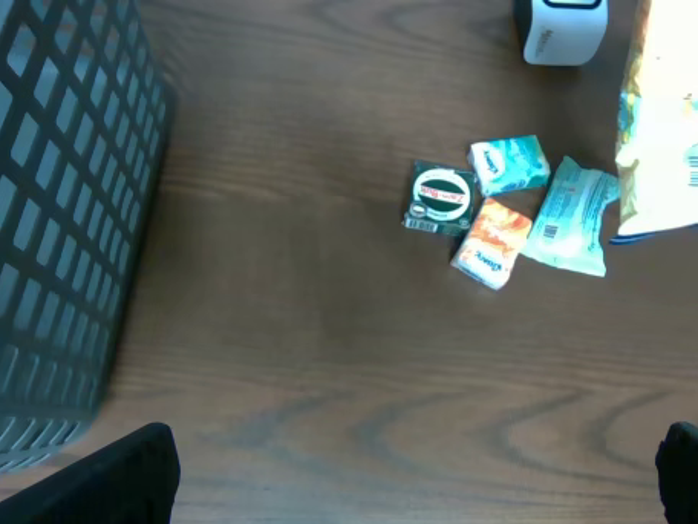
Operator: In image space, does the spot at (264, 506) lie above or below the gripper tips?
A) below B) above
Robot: A
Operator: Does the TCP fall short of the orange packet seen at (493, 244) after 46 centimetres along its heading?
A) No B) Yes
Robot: A
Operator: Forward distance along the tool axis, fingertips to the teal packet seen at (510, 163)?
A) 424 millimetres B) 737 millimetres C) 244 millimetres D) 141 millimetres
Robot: A
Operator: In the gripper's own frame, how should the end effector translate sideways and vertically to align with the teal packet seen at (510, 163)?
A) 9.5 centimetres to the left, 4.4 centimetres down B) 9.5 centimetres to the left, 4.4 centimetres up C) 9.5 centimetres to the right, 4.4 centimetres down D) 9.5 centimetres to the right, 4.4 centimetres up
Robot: C
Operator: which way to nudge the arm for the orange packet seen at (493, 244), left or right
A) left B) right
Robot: B
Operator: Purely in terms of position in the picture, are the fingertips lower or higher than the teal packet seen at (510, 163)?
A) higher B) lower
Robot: B
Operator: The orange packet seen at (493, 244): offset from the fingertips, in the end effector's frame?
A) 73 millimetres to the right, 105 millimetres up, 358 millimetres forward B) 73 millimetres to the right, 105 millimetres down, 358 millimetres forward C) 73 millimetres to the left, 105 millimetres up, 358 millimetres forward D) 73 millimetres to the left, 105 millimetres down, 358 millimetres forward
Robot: B
